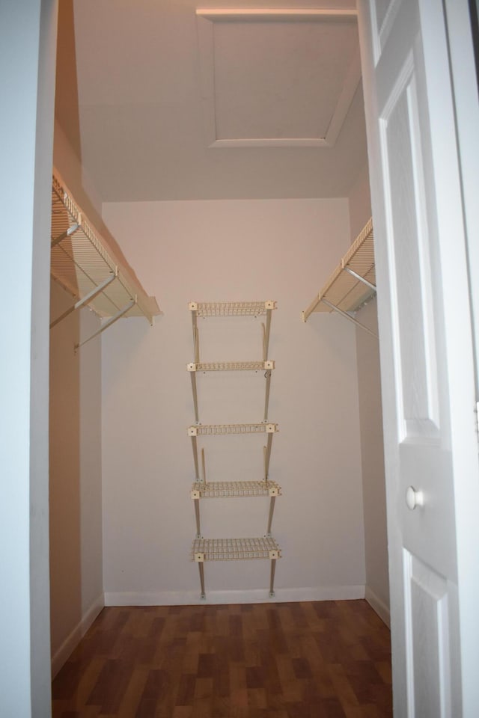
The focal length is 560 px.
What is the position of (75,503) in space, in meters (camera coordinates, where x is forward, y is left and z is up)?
(2.88, 0.85, -0.75)

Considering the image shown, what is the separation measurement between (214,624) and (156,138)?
2.59 m

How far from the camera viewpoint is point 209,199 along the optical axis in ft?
11.9

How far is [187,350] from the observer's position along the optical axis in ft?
11.6

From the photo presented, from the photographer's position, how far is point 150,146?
2.92m

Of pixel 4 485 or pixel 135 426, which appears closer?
pixel 4 485

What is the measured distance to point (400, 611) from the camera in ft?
3.26

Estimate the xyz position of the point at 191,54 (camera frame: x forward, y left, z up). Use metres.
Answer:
(2.22, 0.19, 1.22)

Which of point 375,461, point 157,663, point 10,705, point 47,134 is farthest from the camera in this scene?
point 375,461

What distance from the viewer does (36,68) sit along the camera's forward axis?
0.90m

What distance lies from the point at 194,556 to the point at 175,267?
1769 mm

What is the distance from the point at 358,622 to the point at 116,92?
290cm

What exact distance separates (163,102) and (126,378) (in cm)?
166

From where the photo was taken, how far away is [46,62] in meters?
0.95

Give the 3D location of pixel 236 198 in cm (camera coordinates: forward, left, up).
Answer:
(365, 2, 105)

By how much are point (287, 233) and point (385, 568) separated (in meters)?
2.10

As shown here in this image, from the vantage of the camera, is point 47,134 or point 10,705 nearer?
point 10,705

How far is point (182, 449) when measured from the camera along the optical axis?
11.4 ft

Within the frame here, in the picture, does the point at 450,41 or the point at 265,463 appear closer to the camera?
the point at 450,41

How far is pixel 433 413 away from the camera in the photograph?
2.78 feet

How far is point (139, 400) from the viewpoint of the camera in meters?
3.50

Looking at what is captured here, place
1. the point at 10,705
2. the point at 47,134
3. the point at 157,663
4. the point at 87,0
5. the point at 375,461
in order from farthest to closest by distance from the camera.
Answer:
the point at 375,461, the point at 157,663, the point at 87,0, the point at 47,134, the point at 10,705

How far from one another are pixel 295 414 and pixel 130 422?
1.04 m
